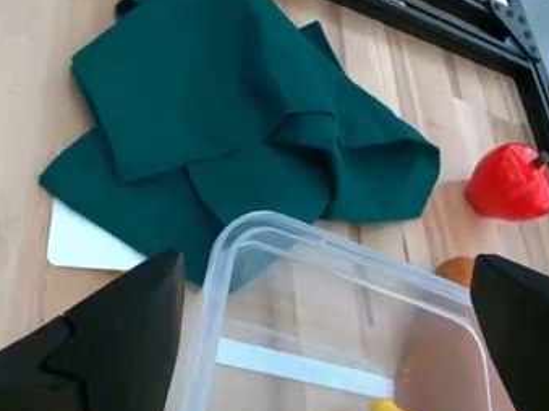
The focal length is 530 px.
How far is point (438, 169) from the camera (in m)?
0.36
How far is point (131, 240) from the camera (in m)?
0.25
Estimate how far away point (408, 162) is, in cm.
34.6
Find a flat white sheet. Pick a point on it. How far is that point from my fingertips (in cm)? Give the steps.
Where the fingertips would meet: pixel (328, 277), depth ≈ 10.9 cm
Flat white sheet: pixel (94, 240), depth ≈ 24.0 cm
Ahead = object depth − fingertip depth = 24.0 − 10.9 = 13.1 cm
Right of the fingertips ≈ -9.3 cm
Down from the fingertips ≈ 0.6 cm
Straight-line distance = √(ahead² + right² + down²) = √(13.1² + (-9.3)² + 0.6²) = 16.1 cm
